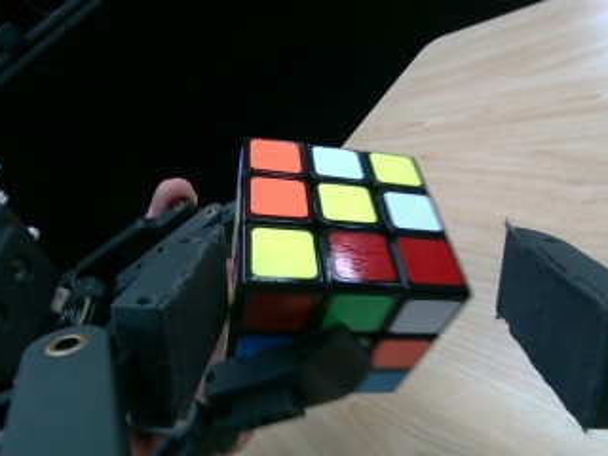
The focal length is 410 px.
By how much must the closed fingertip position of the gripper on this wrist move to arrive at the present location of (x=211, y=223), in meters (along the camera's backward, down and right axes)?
(-0.050, -0.008, -0.051)

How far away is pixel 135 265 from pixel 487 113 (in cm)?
34.0

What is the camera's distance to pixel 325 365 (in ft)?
0.33

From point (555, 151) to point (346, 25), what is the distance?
113.7cm

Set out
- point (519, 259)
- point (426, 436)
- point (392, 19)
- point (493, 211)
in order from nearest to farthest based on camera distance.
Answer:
point (519, 259)
point (426, 436)
point (493, 211)
point (392, 19)

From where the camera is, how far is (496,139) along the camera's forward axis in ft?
1.11

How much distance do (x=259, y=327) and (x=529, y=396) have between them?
15.8 centimetres

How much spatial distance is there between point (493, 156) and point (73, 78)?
3.156ft

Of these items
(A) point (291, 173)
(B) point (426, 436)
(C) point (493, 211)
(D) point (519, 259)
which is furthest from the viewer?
(C) point (493, 211)

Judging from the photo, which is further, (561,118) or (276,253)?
(561,118)

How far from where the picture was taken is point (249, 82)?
1.15 meters

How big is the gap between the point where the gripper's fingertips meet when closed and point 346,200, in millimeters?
16

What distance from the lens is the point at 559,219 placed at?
24.5 centimetres

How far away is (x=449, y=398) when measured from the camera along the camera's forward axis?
218 mm

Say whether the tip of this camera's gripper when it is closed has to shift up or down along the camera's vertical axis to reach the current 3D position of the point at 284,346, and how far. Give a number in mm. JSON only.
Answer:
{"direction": "down", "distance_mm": 24}

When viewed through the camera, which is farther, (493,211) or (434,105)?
(434,105)

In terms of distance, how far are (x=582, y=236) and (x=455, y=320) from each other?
0.287 feet

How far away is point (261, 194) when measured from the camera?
4.50 inches

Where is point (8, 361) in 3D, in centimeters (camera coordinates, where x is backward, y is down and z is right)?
(-12.3, 3.9, -8.5)

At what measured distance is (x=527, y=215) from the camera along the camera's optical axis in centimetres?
26.4

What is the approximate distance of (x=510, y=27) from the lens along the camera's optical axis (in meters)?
0.46

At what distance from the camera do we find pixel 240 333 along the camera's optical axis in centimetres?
10.5

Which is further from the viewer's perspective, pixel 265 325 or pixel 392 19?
pixel 392 19

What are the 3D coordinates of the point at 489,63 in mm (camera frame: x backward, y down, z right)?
(-435, -179, 201)

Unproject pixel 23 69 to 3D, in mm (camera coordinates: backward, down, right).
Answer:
(-913, -339, -596)

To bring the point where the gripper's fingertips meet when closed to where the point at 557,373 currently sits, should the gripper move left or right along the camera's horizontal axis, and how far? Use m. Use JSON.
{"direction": "right", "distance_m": 0.031}

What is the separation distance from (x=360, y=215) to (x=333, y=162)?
2.3 centimetres
